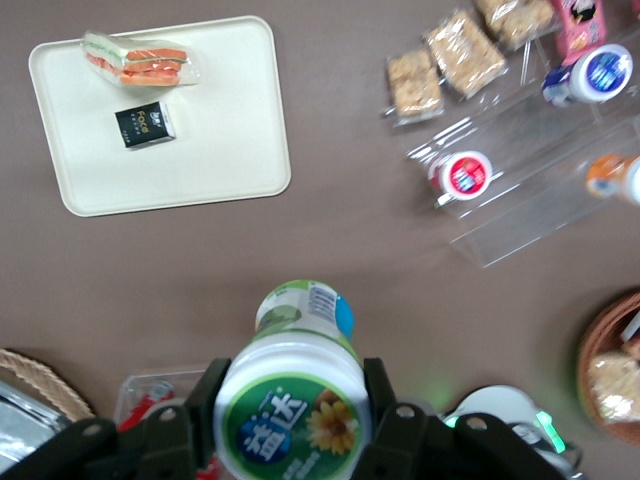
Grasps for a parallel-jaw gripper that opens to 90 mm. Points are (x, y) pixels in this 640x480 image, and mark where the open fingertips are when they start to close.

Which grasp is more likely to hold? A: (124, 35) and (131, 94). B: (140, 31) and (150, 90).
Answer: A

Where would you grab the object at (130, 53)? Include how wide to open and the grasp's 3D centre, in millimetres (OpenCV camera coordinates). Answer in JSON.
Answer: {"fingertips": [[118, 91], [124, 36]], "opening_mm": 72, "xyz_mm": [-275, -239, 518]}

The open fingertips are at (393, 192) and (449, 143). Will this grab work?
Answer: No

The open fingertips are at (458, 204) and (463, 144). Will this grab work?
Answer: Yes

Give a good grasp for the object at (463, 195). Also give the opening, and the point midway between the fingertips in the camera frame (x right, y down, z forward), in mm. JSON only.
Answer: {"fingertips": [[452, 204], [464, 143]], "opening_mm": 75, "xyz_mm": [165, -81, 474]}

